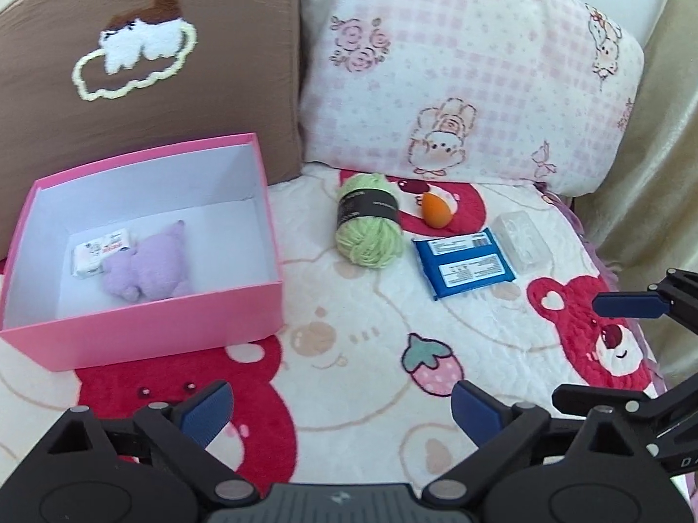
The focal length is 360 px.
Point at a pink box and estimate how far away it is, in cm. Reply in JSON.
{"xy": [150, 324], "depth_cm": 28.2}
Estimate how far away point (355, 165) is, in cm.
50.0
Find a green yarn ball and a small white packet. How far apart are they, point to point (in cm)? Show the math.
Green yarn ball: at (370, 221), depth ≈ 38.8 cm
Small white packet: at (100, 246), depth ≈ 37.1 cm
Gap across the image ≈ 32.5 cm
Depth gap = 38.8 - 37.1 = 1.7 cm
Total distance = √(gap across the image² + depth gap²) = √(32.5² + 1.7²) = 32.5 cm
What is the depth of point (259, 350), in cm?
36.5
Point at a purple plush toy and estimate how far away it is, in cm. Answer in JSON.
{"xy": [150, 265], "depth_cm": 35.2}
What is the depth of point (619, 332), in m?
0.418
